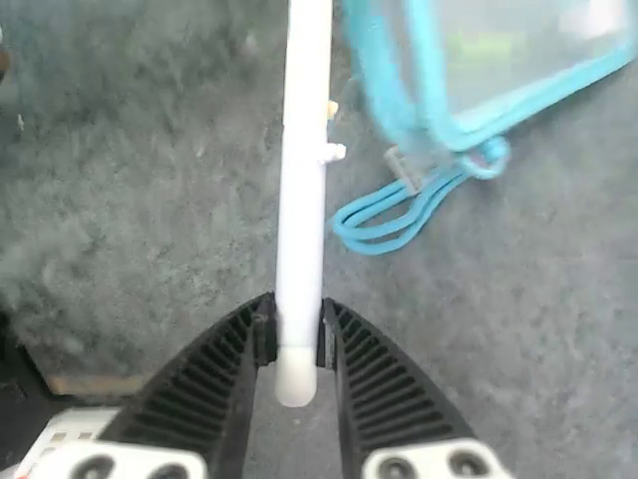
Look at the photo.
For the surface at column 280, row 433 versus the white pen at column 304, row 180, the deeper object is the surface at column 280, row 433.
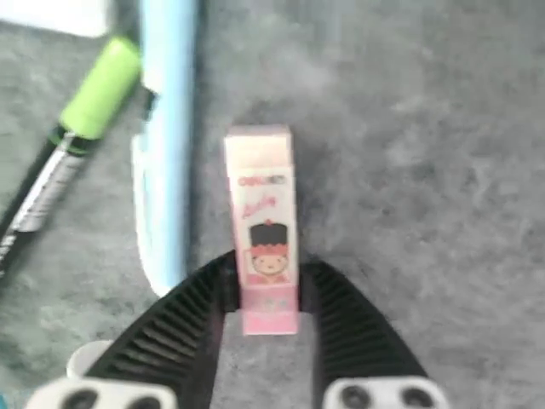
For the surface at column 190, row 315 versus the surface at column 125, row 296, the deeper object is the surface at column 125, row 296.
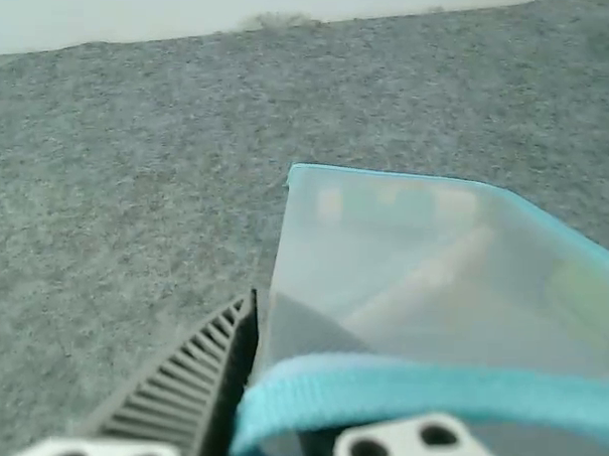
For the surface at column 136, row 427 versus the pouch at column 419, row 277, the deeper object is the pouch at column 419, row 277.
